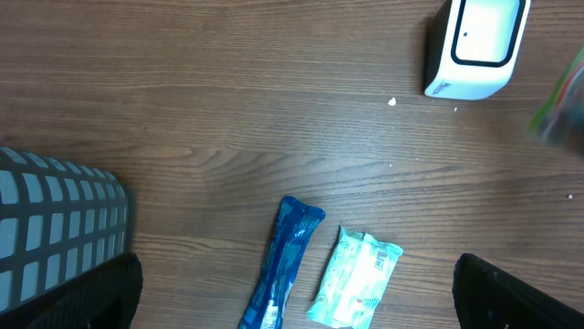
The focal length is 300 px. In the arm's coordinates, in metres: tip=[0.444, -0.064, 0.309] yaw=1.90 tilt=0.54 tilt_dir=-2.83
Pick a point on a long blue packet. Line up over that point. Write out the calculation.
Long blue packet: at (301, 217)
Where the gripper would land: (289, 210)
Gap right in the image ≈ 0.016 m
Gap up in the image ≈ -0.009 m
Image right, in the arm's axes = (cos(yaw), sin(yaw)) = (cos(1.90), sin(1.90)) = (-0.323, 0.946)
Image up, in the arm's axes = (-sin(yaw), cos(yaw)) = (-0.946, -0.323)
Move = gap right × image right + gap up × image up = 0.016 × (-0.323, 0.946) + (-0.009) × (-0.946, -0.323) = (0.003, 0.018) m
Target = tip + move = (0.444, -0.064) + (0.003, 0.018) = (0.447, -0.046) m
Distance to move = √(0.003² + 0.018²) = 0.018 m
Already lined up (within 0.02 m)? 0.018 < 0.02, so yes
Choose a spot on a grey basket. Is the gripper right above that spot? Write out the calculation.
Grey basket: at (66, 201)
Where the gripper would land: (289, 210)
Gap right in the image ≈ -0.193 m
Gap up in the image ≈ 0.013 m
Image right, in the arm's axes = (cos(yaw), sin(yaw)) = (cos(1.90), sin(1.90)) = (-0.323, 0.946)
Image up, in the arm's axes = (-sin(yaw), cos(yaw)) = (-0.946, -0.323)
Move = gap right × image right + gap up × image up = -0.193 × (-0.323, 0.946) + 0.013 × (-0.946, -0.323) = (0.050, -0.187) m
Target = tip + move = (0.444, -0.064) + (0.050, -0.187) = (0.494, -0.251) m
Distance to move = √(0.050² + (-0.187)²) = 0.194 m
Lined up (within 0.02 m)? 0.194 ≥ 0.02, so no
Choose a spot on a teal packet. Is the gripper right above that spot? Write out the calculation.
Teal packet: at (363, 260)
Where the gripper would land: (289, 210)
Gap right in the image ≈ 0.094 m
Gap up in the image ≈ -0.061 m
Image right, in the arm's axes = (cos(yaw), sin(yaw)) = (cos(1.90), sin(1.90)) = (-0.323, 0.946)
Image up, in the arm's axes = (-sin(yaw), cos(yaw)) = (-0.946, -0.323)
Move = gap right × image right + gap up × image up = 0.094 × (-0.323, 0.946) + (-0.061) × (-0.946, -0.323) = (0.027, 0.109) m
Target = tip + move = (0.444, -0.064) + (0.027, 0.109) = (0.471, 0.045) m
Distance to move = √(0.027² + 0.109²) = 0.112 m
Lined up (within 0.02 m)? 0.112 ≥ 0.02, so no
